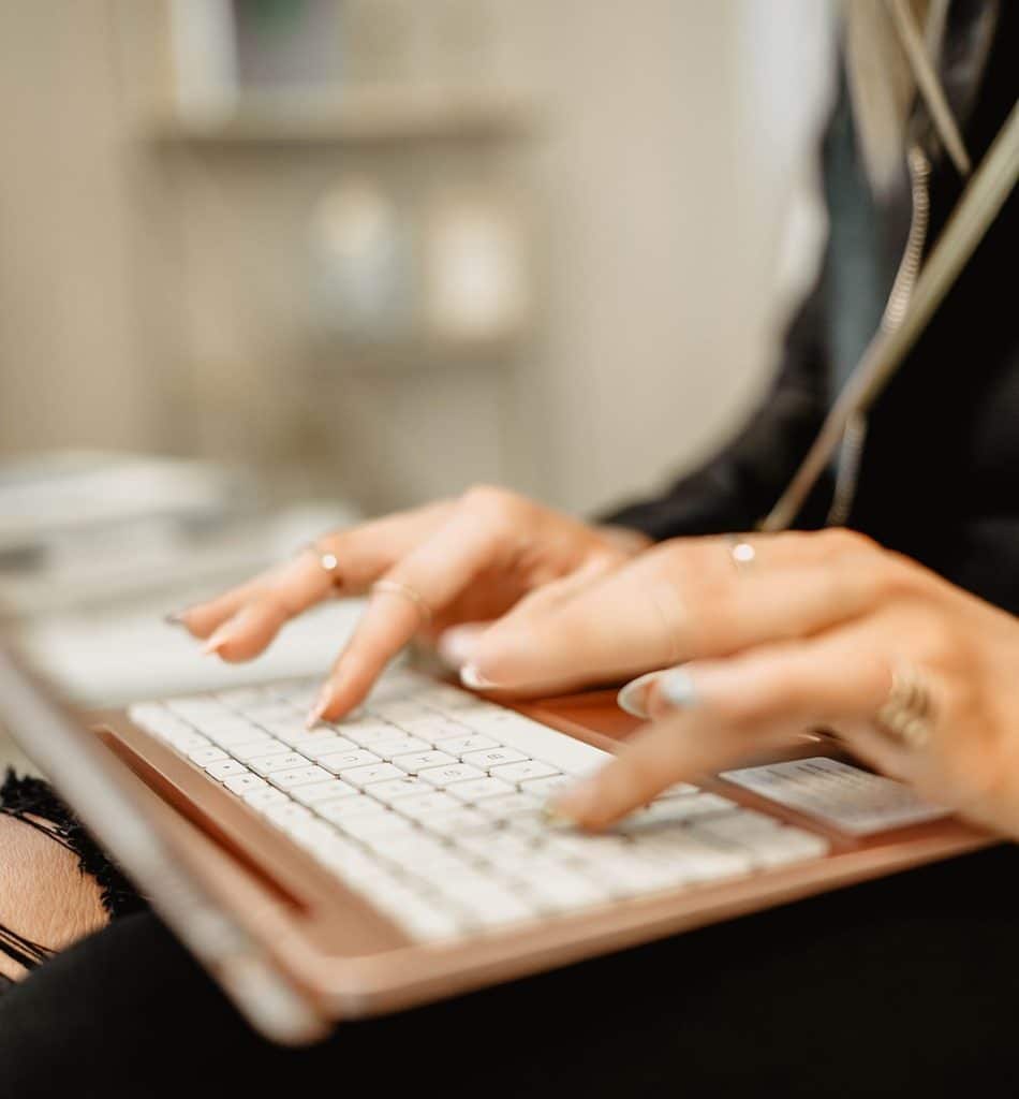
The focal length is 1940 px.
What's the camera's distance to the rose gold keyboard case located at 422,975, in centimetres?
About 44.1 centimetres from the camera.
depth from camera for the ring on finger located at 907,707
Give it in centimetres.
It's about 51.6 centimetres away.
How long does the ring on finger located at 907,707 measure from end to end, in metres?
I'd guess 0.022 metres.
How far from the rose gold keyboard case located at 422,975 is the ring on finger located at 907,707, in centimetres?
Around 15.6 centimetres, point to point.
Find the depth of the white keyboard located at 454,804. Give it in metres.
0.540 metres from the camera.
